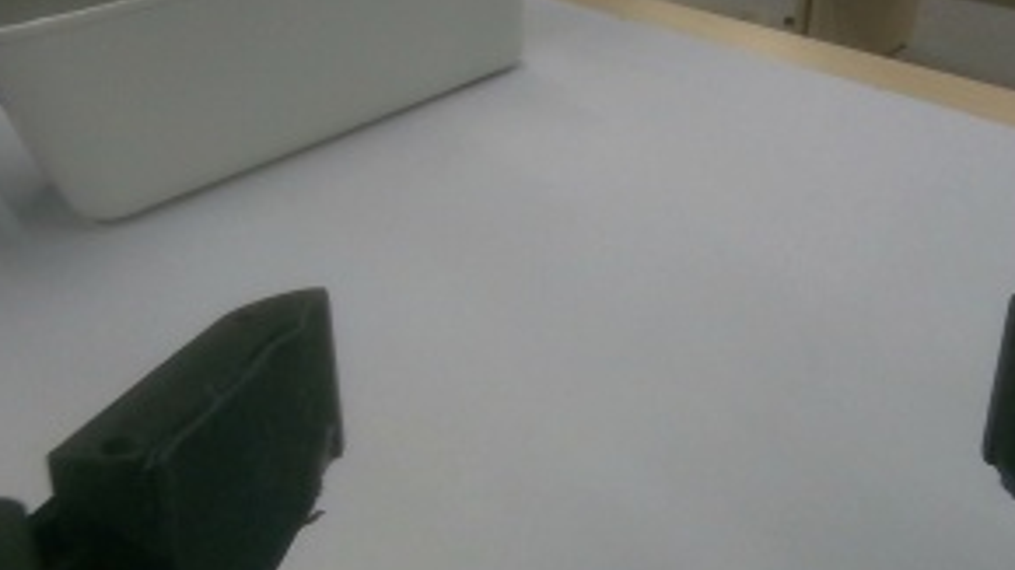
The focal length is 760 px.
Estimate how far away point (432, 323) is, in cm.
28.8
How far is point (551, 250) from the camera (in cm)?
32.4
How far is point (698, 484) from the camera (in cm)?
22.5
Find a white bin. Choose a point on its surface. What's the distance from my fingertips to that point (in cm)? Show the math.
Where the fingertips would meet: at (651, 316), depth ≈ 11.2 cm
White bin: at (180, 54), depth ≈ 33.1 cm
Forward = object depth - fingertip depth = 33.1 - 11.2 = 21.9 cm
Right of the fingertips ≈ -18.9 cm
Down from the fingertips ≈ -10.2 cm
Total distance = sqrt(forward^2 + right^2 + down^2) = sqrt(21.9^2 + (-18.9)^2 + (-10.2)^2) = 30.7 cm
